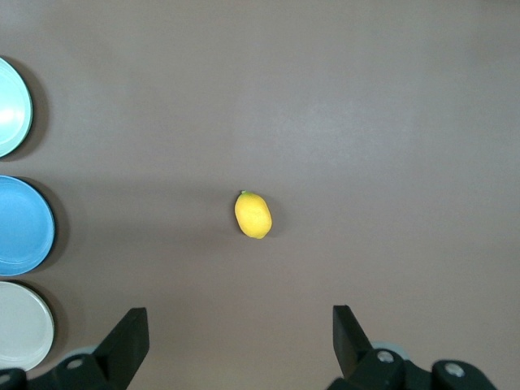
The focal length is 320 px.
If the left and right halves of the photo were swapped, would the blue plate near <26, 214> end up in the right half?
yes
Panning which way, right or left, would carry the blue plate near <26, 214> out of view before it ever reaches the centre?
right
